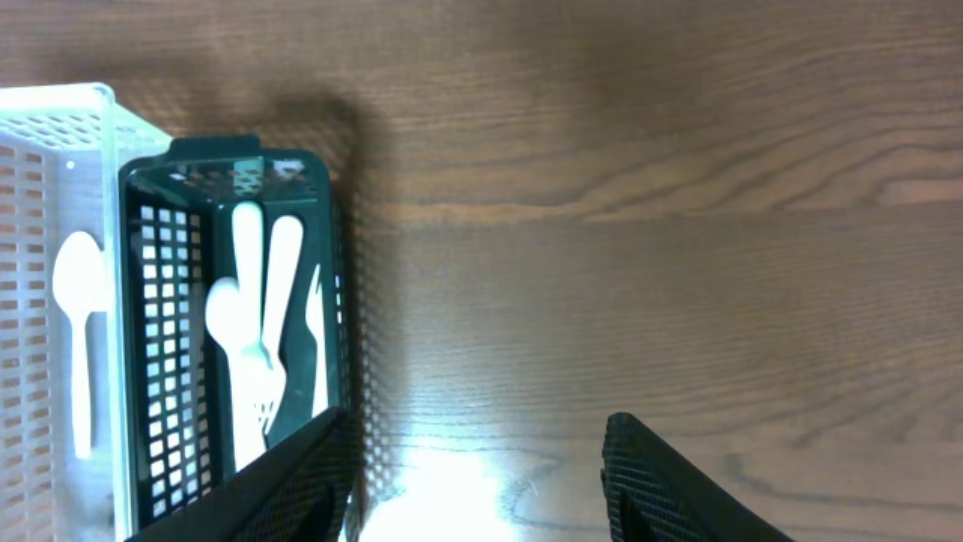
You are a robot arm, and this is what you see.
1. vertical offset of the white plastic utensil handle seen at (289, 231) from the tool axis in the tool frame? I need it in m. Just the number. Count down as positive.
0.052
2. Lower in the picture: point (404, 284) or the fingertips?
the fingertips
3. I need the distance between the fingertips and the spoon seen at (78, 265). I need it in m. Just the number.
0.403
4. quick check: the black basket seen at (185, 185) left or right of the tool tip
left
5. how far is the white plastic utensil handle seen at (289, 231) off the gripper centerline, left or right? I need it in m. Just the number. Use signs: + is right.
-0.139
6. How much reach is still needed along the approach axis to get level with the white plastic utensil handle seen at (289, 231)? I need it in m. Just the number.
0.264
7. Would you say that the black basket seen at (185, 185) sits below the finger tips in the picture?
no
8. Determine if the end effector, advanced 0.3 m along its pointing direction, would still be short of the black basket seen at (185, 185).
no
